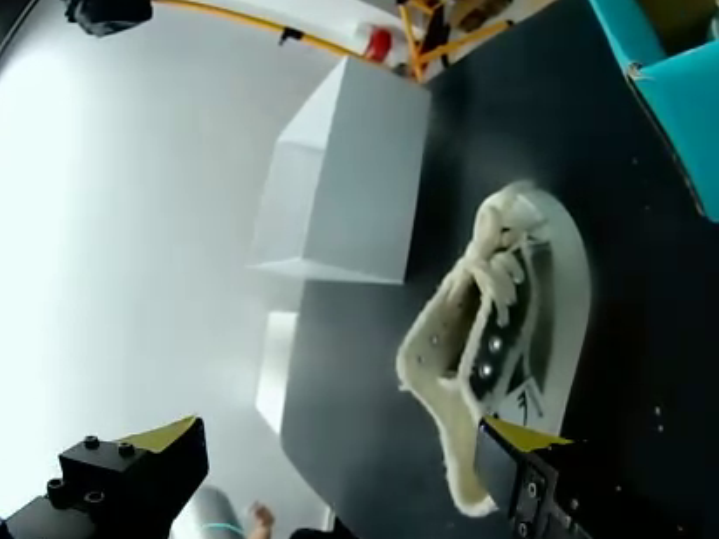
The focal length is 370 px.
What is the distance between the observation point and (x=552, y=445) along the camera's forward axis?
7.5cm

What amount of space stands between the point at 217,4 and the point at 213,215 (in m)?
1.317

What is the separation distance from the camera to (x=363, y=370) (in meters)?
0.517

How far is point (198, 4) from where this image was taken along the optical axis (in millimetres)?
1051

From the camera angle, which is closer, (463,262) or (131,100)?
(463,262)

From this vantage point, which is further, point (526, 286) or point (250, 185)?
point (250, 185)

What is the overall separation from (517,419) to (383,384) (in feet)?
0.869

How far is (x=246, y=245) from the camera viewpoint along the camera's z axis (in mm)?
1604

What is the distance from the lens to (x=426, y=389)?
269 millimetres

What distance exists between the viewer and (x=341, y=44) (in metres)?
1.966

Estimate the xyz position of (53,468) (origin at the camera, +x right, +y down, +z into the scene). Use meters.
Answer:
(-1.413, 0.893, 1.069)

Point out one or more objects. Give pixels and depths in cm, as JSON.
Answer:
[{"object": "shoe", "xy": [508, 320], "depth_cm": 22.8}, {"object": "white shoebox", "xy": [351, 196], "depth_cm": 44.4}]

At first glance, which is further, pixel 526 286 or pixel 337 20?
pixel 337 20

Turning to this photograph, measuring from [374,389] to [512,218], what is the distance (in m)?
0.313

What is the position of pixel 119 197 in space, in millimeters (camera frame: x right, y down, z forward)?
(-1053, -337, 1365)

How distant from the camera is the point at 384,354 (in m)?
0.479

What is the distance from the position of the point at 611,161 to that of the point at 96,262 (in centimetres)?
170.9

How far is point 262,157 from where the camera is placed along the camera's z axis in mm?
1656
